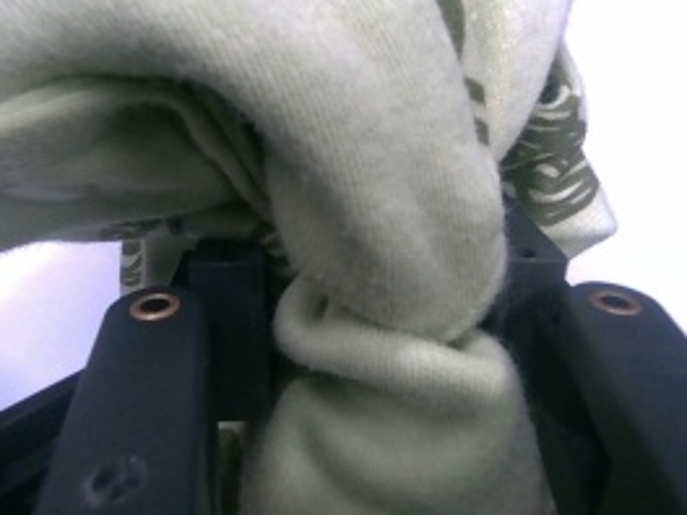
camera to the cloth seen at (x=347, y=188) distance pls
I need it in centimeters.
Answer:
About 7.1 cm
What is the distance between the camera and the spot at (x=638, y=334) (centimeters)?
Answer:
About 7.6 cm
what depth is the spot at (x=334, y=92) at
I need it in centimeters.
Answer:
About 6.7 cm
